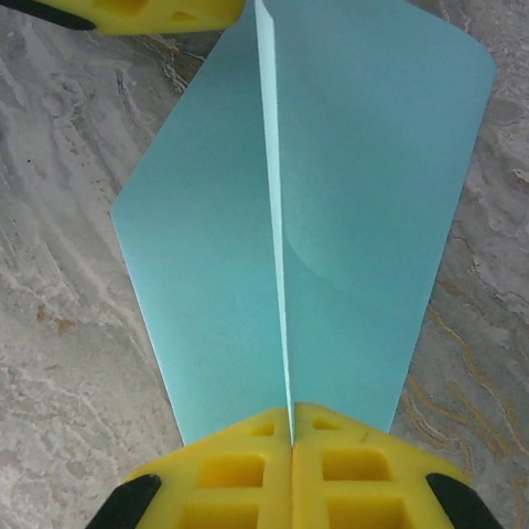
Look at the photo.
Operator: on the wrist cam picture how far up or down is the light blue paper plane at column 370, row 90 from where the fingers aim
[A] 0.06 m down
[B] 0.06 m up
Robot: B
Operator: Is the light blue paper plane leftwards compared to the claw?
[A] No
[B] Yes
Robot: A
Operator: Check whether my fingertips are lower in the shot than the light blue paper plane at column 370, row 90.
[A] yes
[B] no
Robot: A
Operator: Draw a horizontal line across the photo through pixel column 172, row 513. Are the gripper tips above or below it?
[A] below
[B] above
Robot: B
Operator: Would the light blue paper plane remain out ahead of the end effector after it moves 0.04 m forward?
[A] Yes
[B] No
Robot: A
